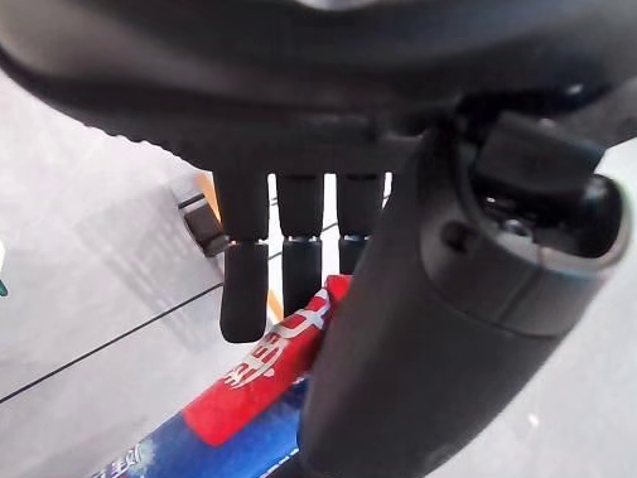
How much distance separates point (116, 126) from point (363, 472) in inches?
3.21

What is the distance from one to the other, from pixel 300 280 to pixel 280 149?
63mm

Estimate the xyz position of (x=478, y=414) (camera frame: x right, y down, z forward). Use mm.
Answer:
(29, 31, 65)

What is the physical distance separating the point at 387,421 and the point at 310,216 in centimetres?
8.1

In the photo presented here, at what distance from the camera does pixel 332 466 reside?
0.079 m

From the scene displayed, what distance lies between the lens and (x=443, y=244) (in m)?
0.053

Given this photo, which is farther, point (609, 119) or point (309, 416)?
point (309, 416)

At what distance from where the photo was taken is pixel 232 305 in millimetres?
158

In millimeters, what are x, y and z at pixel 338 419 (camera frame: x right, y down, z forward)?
(4, 36, 74)

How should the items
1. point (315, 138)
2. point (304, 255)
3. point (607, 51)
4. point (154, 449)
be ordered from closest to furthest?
1. point (607, 51)
2. point (315, 138)
3. point (154, 449)
4. point (304, 255)

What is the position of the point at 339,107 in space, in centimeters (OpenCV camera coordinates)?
(0.3, -1.9, 5.7)

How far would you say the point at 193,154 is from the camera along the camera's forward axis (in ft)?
0.308

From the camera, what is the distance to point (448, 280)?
0.053 m

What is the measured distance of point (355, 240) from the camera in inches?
5.06

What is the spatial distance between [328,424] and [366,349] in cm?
2.2

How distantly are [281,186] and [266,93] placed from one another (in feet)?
0.255

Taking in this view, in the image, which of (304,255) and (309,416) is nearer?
(309,416)

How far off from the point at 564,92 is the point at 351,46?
1.10 inches

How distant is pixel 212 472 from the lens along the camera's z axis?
0.088 m

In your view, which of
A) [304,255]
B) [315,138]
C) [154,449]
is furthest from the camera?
[304,255]

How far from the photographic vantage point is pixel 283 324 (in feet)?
0.355

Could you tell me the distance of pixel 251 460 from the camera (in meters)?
0.091

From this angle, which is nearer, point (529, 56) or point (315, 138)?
point (529, 56)
